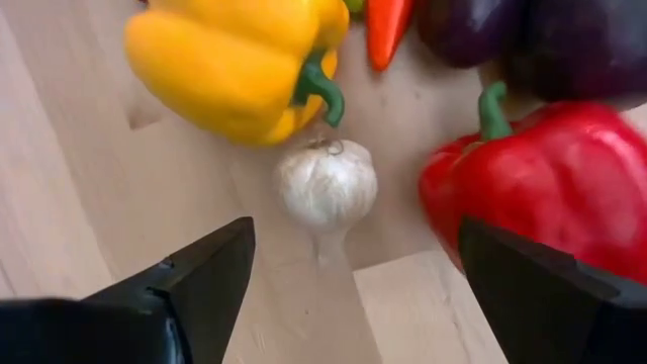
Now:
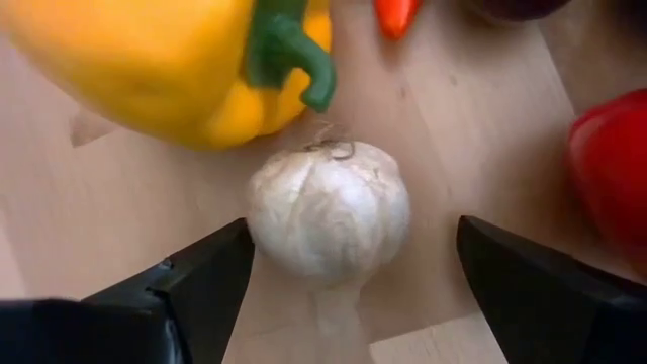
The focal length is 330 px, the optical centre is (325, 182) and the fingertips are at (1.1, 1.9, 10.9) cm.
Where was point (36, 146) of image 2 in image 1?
[100, 126]
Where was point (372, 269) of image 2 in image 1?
[355, 220]
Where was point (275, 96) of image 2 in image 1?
[301, 111]
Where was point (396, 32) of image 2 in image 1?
[382, 67]
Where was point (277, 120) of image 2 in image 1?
[299, 127]
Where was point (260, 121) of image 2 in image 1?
[291, 129]
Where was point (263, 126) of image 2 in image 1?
[292, 132]
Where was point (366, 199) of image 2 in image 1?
[351, 179]
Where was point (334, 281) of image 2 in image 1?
[330, 228]
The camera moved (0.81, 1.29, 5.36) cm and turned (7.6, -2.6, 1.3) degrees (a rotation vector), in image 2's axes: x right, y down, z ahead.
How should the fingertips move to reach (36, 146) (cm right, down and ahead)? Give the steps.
Match in image 1: (100, 126)
Lens distortion: small
Without the rotation = (100, 126) rotated by (-7.6, 2.6, -1.3) degrees = (123, 176)
Disparity in x = 123 - 36 = 87 px
Pixels from centre = 123 - 325 = -202 px
Depth = (focal length * move right - pixels from centre * move ahead) / disparity = (330 * 0.81 - (-202) * 5.36) / 87 = (267.3 - (-1082.72)) / 87 = 1350.02 / 87 = 15.5 cm
Right of the camera = (x - centre x) * depth / focal length = (36 - 325) * 15.5 / 330 = -13.6 cm
Down from the camera = (y - centre y) * depth / focal length = (146 - 182) * 15.5 / 330 = -1.7 cm
From the fingertips = (right, down, depth) - fingertips = (-13.6, -1.7, 15.5) - (1.1, 1.9, 10.9) = (-14.7, -3.6, 4.6) cm
Is that point where the fingertips would close? no
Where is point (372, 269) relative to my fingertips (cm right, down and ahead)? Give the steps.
Match in image 1: (355, 220)
Lens distortion: small
Without the rotation = (355, 220) rotated by (-7.6, 2.6, -1.3) degrees = (373, 265)
Disparity in y = 265 - 269 = -4 px, too small to triangulate
Depth by eye: about 9.2 cm
Right of the camera = (x - centre x) * depth / focal length = (372 - 325) * 9.2 / 330 = 1.3 cm
Down from the camera = (y - centre y) * depth / focal length = (269 - 182) * 9.2 / 330 = 2.4 cm
From the fingertips = (right, down, depth) - fingertips = (1.3, 2.4, 9.2) - (1.1, 1.9, 10.9) = (0.2, 0.5, -1.7) cm
Is that point where the fingertips would close? yes
